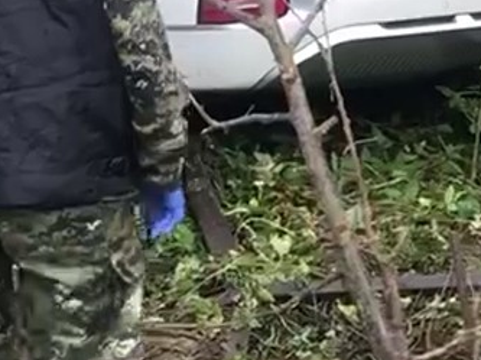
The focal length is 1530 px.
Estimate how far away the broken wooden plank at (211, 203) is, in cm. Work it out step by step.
Opposite edges: (191, 135), (231, 251)
True size ≈ 32.6 cm
Size in the image = √((231 − 191)² + (251 − 135)²) = 123 px
Distance from the camera = focal length × true size / size in the image = 1530 × 32.6 / 123 = 405.5 cm
